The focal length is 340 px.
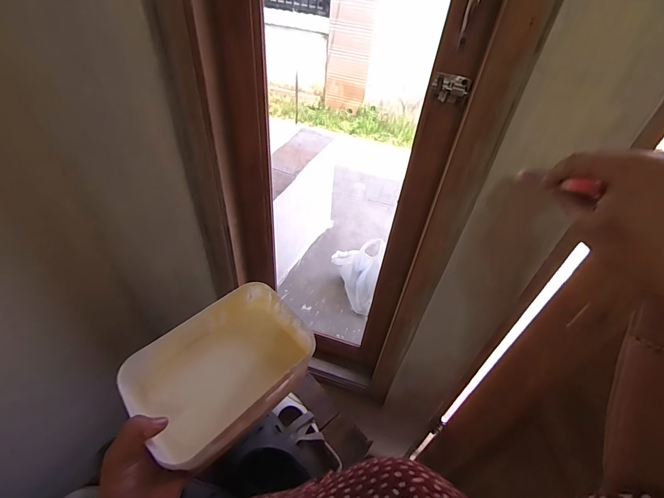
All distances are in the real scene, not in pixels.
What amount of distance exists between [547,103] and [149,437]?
1.723ft

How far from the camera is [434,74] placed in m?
0.472

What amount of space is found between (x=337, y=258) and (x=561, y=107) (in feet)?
3.930

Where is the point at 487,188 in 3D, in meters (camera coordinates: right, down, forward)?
(0.205, -0.079, 0.447)

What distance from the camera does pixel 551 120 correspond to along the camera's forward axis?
1.235ft

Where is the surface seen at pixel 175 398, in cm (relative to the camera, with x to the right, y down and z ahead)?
(-18.9, 18.0, 41.0)

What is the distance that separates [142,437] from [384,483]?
0.726ft

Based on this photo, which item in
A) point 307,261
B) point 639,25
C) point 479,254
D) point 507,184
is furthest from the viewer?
point 307,261

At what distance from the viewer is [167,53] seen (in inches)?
18.86

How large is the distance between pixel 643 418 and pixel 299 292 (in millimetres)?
1344

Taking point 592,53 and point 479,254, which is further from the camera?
point 479,254

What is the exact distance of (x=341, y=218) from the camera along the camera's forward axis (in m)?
2.101

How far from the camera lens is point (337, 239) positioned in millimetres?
1935

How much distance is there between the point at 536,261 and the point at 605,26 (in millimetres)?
291

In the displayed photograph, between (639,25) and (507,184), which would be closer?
(639,25)

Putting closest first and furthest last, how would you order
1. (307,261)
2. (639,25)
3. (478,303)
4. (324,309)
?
(639,25)
(478,303)
(324,309)
(307,261)

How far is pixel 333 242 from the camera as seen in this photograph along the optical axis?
6.213ft

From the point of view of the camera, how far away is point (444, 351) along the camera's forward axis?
2.335ft

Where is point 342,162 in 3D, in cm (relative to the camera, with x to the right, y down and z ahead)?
(7.8, -65.6, 257.5)

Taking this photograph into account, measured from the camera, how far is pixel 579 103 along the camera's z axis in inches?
14.16

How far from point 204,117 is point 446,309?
0.532 meters

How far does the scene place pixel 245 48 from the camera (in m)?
0.517

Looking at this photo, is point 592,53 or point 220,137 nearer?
point 592,53
